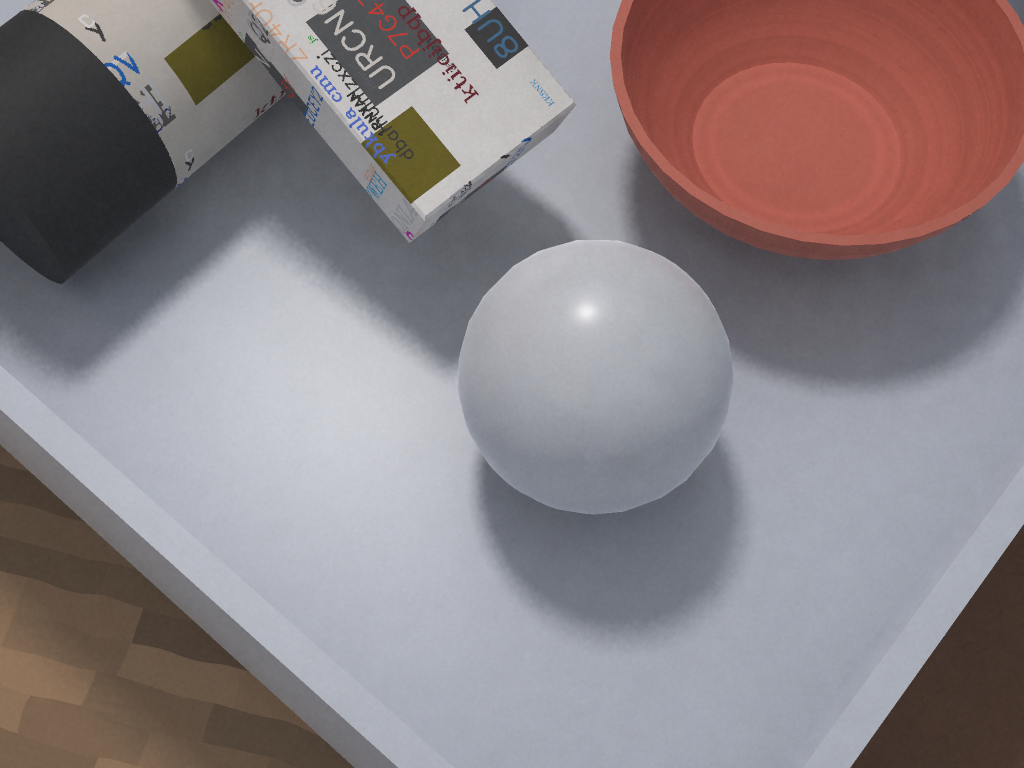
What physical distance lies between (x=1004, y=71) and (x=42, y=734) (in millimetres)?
307

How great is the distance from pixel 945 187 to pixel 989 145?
1.6cm

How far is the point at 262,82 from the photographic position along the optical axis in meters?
0.359

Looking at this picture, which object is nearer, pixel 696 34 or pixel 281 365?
pixel 281 365

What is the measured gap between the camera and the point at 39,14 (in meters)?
0.335

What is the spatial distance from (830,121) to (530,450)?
0.162 meters

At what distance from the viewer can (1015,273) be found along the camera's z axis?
14.72 inches

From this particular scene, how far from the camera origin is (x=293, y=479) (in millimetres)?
342

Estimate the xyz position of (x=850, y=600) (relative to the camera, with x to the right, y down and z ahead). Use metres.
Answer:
(0.085, 0.055, 0.330)

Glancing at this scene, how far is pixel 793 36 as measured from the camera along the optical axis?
1.310ft

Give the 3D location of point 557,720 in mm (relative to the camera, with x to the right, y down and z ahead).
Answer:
(11, 81, 316)

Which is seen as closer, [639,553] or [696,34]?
[639,553]

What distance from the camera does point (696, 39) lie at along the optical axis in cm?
39.1

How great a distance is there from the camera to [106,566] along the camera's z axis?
1.097ft

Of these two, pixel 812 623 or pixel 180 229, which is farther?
pixel 180 229

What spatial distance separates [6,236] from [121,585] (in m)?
0.104

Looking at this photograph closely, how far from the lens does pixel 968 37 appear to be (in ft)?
1.232
